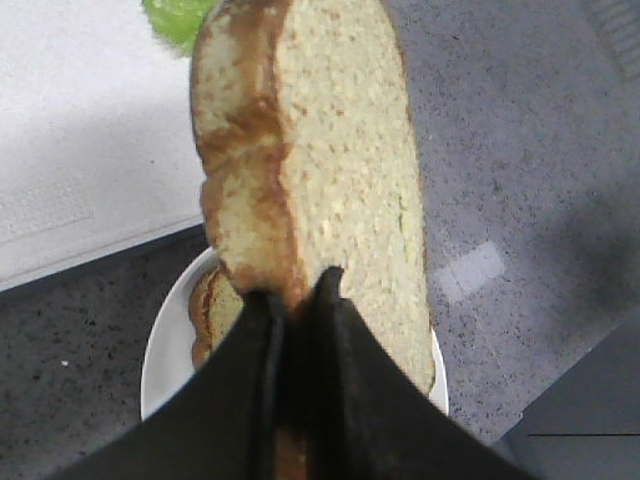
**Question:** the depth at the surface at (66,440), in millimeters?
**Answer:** 283mm

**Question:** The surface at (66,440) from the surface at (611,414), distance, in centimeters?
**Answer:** 118.1cm

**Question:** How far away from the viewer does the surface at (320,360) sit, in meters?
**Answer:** 0.107m

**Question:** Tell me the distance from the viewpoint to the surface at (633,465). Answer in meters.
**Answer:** 1.201m

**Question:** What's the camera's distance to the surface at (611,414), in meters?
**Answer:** 1.221m

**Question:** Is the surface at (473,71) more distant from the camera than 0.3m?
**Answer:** Yes

